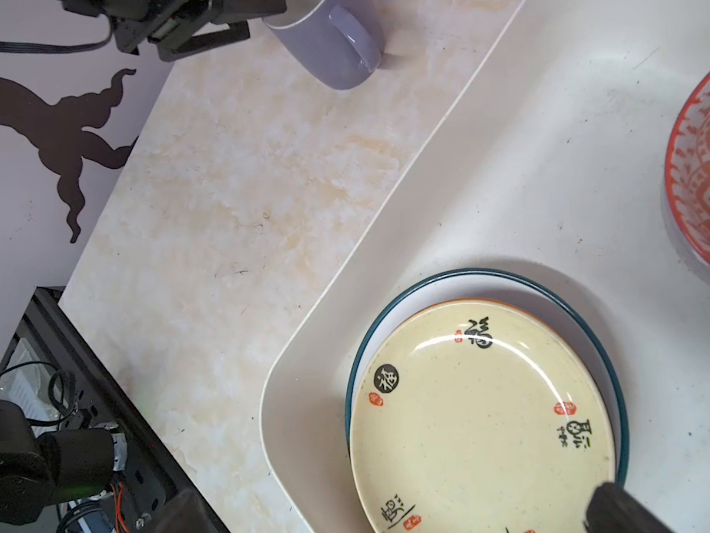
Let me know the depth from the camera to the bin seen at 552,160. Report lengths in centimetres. 27.8 cm or so.
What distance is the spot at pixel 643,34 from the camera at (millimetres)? 247 mm.
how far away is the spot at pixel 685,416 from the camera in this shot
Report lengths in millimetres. Close to 203 mm.
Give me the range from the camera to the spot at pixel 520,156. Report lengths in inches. Estimated at 11.5 in.
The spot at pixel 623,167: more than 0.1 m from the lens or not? Yes
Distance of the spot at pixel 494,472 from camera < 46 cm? Yes
